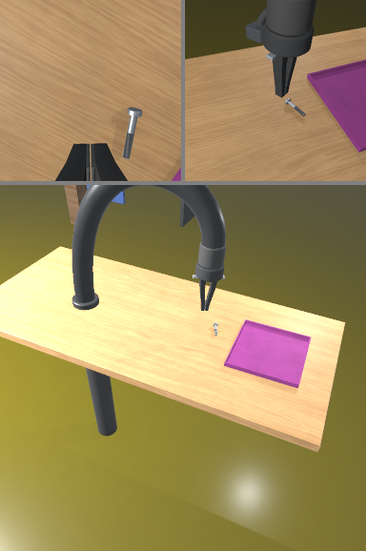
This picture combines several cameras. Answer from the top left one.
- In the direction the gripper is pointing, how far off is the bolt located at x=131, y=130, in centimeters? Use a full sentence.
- Projected onto the approach axis, the distance from the fingertips to the bolt located at x=131, y=130 comes to 6.4 centimeters.
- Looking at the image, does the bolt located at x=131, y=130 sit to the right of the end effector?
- Yes
